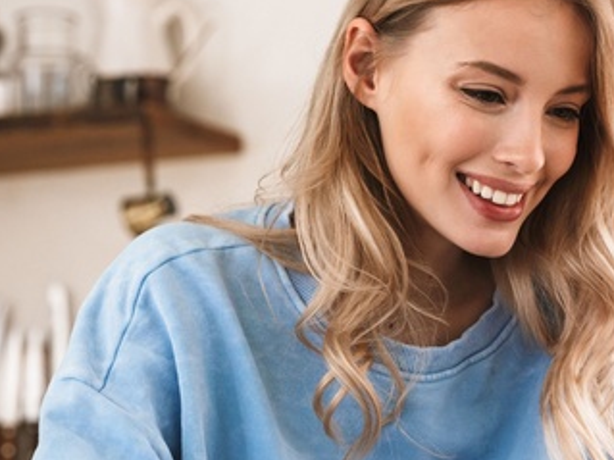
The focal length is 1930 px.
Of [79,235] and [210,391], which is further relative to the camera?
[79,235]

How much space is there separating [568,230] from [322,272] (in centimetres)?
25

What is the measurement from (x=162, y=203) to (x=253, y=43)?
350 mm

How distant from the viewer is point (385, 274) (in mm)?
1636

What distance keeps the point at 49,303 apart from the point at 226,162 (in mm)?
442

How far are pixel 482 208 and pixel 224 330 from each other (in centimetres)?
24

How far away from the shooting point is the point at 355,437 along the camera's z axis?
160 cm

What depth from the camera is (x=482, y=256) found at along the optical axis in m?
1.77

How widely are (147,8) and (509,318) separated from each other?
1.88 m

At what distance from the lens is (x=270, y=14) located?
11.5ft

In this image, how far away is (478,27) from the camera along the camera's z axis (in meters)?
1.61

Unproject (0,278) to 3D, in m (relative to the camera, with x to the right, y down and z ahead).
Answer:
(-0.58, 0.09, 3.74)

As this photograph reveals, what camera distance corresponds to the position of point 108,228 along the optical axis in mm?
3657

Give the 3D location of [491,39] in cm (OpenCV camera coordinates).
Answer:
(15, -16, 160)

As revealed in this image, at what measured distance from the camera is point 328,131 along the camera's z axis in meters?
1.73

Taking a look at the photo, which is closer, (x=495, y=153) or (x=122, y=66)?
(x=495, y=153)

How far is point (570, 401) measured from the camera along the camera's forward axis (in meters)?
1.62

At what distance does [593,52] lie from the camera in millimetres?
1641

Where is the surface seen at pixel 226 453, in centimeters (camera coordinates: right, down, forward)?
(-7, 18, 158)

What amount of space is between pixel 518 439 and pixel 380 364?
0.14 metres

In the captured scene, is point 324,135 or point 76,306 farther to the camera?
point 76,306
